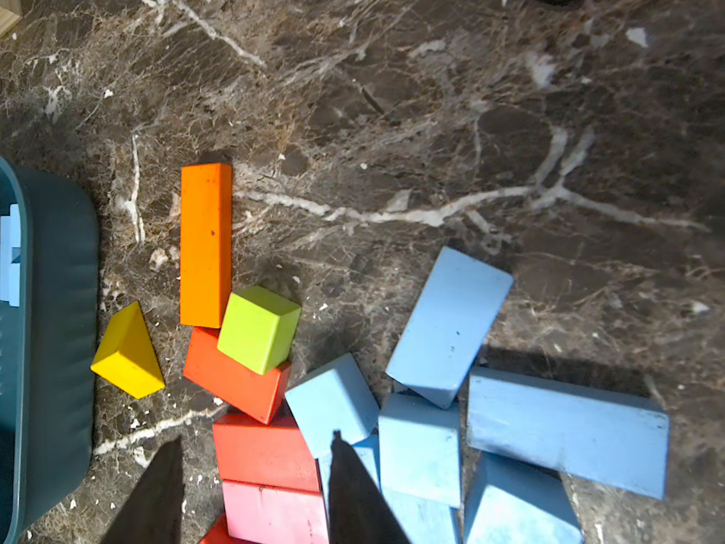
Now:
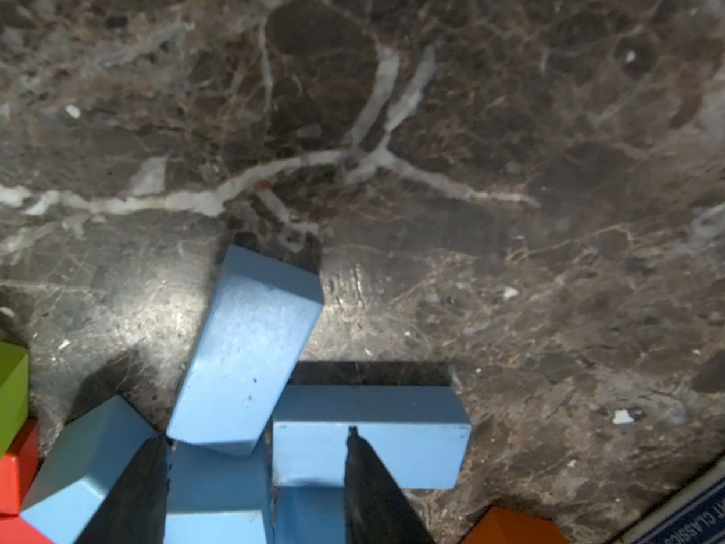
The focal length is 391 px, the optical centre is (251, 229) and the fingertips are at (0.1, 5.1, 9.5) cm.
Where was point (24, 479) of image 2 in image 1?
[277, 398]
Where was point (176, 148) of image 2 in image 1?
[417, 184]
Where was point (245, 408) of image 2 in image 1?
[447, 357]
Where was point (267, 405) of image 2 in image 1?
[466, 359]
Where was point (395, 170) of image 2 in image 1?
[570, 200]
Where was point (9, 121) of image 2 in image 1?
[329, 171]
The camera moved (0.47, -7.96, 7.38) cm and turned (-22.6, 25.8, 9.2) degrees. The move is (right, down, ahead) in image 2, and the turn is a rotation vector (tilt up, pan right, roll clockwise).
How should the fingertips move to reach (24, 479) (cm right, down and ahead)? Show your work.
Same point in image 1: (277, 398)
Lens distortion: small
Corrected for the turn = (277, 398) rotated by (22.6, -25.8, -9.2) degrees = (112, 246)
Parallax in y = 246 − 479 = -233 px
Pixels from centre = 246 − 229 = 17 px
Depth = (focal length × move down − pixels from centre × move ahead) ÷ parallax = (391 × (-7.96) − 17 × 7.38) ÷ (-233) = (-3112.36 − 125.46) ÷ (-233) = -3237.82 ÷ (-233) = 13.9 cm
Right of the camera ≈ -8.1 cm
Down from the camera ≈ 8.3 cm
Offset = (right, down, depth) − fingertips = (-8.1, 8.3, 13.9) − (0.1, 5.1, 9.5) = (-8.2, 3.2, 4.4) cm
If I closed now, would that point be between the fingertips? no
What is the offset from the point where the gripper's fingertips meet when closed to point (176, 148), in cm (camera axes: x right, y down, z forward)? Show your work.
Same point in image 1: (417, 184)
Lens distortion: small
Corrected for the turn = (417, 184) rotated by (22.6, -25.8, -9.2) degrees = (217, 6)
Parallax in y = 6 − 148 = -142 px
Pixels from centre = 6 − 229 = -223 px
Depth = (focal length × move down − pixels from centre × move ahead) ÷ parallax = (391 × (-7.96) − (-223) × 7.38) ÷ (-142) = (-3112.36 − (-1645.74)) ÷ (-142) = -1466.62 ÷ (-142) = 10.3 cm
Right of the camera = (x − centre x) × depth ÷ focal length = (176 − 251) × 10.3 ÷ 391 = -2.0 cm
Down from the camera = (y − centre y) × depth ÷ focal length = (148 − 229) × 10.3 ÷ 391 = -2.1 cm
Offset = (right, down, depth) − fingertips = (-2.0, -2.1, 10.3) − (0.1, 5.1, 9.5) = (-2.1, -7.2, 0.8) cm
If I closed now, would that point be between the fingertips? no
